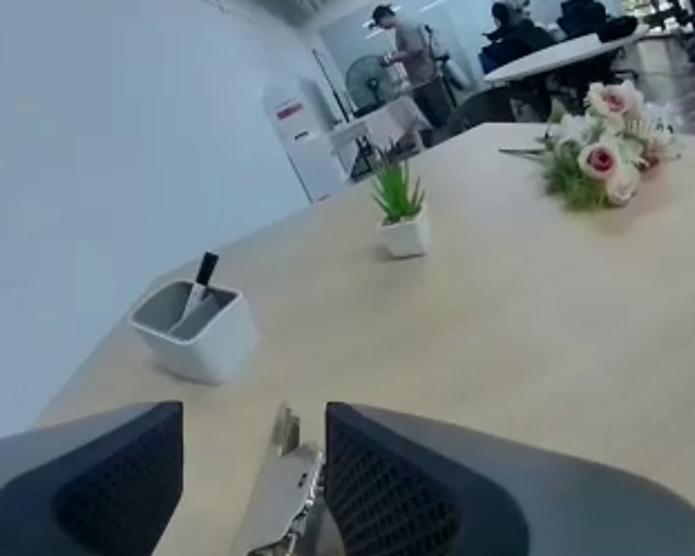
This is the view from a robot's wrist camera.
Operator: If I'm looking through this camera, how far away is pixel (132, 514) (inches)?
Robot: 2.9 in
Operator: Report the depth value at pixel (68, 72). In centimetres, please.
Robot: 73.3 cm
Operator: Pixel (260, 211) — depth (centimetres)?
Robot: 178.0 cm
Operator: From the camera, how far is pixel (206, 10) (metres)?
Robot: 1.919 m
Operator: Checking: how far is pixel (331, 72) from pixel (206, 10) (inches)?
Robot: 107.7 in
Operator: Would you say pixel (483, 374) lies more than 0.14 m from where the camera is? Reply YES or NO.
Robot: YES
